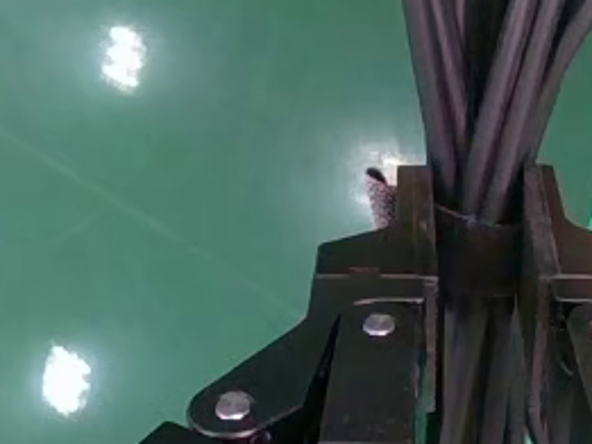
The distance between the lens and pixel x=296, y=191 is 68.2 cm.
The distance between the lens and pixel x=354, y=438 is 10.2 cm.
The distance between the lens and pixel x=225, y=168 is 72.8 cm.
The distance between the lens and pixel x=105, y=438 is 87.3 cm.
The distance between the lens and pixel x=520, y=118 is 15.1 cm.
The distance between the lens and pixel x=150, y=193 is 78.6 cm.
